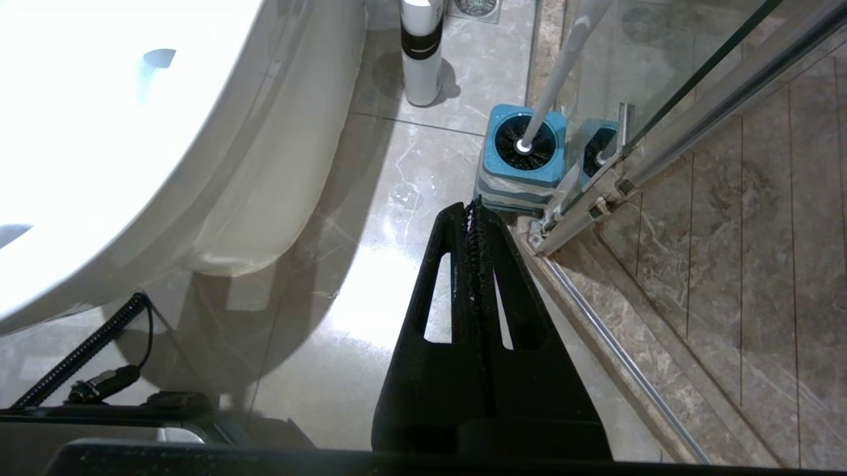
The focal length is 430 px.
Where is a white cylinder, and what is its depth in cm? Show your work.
Location: (427, 67)
Endpoints: (402, 52), (440, 52)
Apparent size = 440 - 402 = 38 px
Real size ~ 5.3 cm
Depth = focal length * real size / apparent size = 430 * 5.3 / 38 = 60.0 cm
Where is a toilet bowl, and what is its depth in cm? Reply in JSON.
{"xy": [175, 100], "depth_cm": 29.4}
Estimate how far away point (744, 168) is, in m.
0.66
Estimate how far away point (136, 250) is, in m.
0.30
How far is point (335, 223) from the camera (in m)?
0.68
